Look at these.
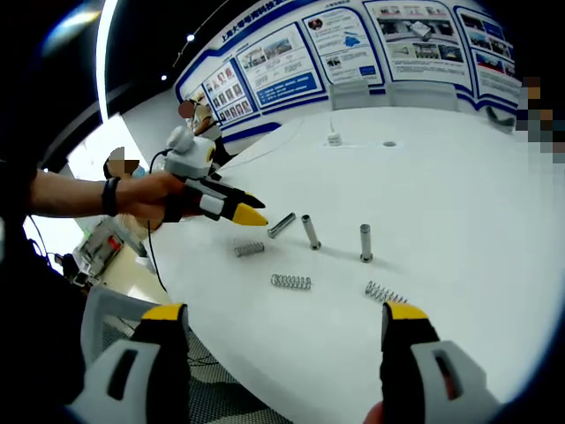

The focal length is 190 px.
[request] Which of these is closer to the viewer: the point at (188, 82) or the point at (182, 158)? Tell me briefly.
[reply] It looks like the point at (182, 158) is nearer.
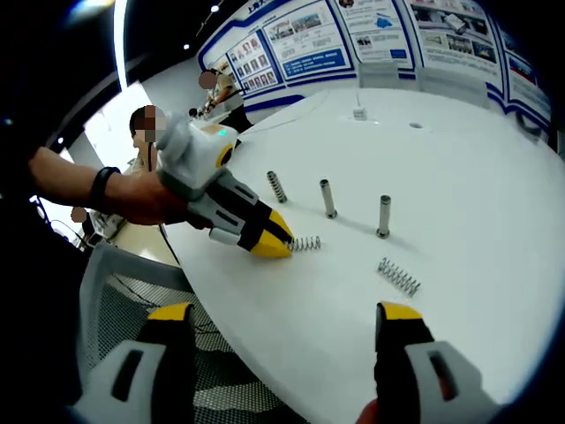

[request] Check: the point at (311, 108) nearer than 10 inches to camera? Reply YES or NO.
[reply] NO
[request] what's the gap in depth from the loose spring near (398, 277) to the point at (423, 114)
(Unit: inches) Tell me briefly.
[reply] It's 9.6 inches farther away.
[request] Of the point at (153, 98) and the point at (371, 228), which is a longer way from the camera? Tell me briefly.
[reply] The point at (153, 98) is deeper.
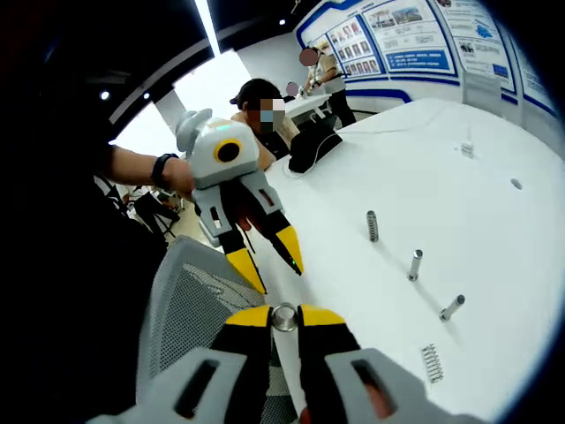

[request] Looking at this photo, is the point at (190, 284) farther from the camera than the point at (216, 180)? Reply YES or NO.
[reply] YES
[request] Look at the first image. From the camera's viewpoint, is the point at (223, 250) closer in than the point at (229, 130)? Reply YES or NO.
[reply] YES
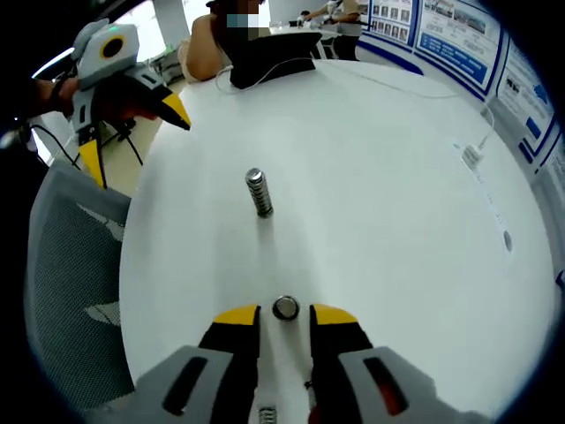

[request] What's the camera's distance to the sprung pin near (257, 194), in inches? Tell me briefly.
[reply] 5.9 inches from the camera.
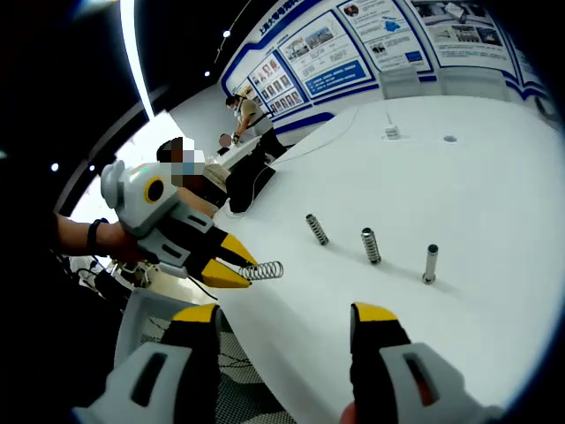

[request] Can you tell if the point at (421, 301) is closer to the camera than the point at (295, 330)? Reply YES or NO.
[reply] YES
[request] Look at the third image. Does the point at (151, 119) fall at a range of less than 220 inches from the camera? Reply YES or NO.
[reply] YES
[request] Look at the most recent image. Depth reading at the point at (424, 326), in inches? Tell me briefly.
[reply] About 4.9 inches from the camera.
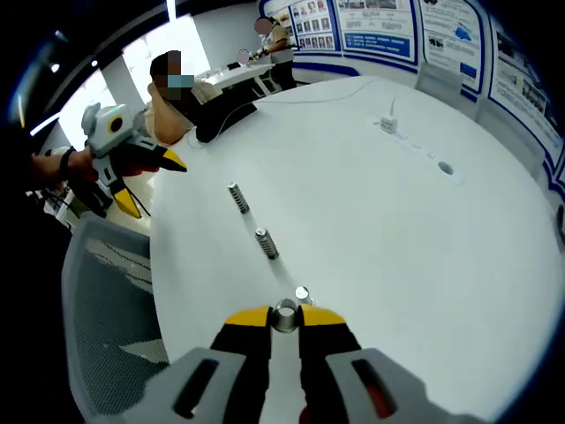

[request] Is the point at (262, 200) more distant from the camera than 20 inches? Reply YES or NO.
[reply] NO
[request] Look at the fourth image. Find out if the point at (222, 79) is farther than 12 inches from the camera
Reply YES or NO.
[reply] YES
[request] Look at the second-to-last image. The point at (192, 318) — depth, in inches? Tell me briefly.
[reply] Estimated at 3.0 inches.
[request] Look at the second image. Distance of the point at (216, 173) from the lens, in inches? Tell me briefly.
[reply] The depth is 7.2 inches.
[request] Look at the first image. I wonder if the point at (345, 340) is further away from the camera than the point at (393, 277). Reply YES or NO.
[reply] NO
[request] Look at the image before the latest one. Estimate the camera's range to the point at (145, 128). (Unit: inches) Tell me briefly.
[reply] 114.8 inches.
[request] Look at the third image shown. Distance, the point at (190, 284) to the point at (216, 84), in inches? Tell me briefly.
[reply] Just about 173.7 inches.
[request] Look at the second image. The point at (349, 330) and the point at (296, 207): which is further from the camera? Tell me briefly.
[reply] The point at (296, 207), it's more distant.
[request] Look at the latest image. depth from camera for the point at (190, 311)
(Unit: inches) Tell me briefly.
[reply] Somewhere near 8.2 inches.
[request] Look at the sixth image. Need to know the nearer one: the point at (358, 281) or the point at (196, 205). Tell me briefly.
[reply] The point at (358, 281), it seems.
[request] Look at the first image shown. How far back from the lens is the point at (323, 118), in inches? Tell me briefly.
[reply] Maybe 34.7 inches.
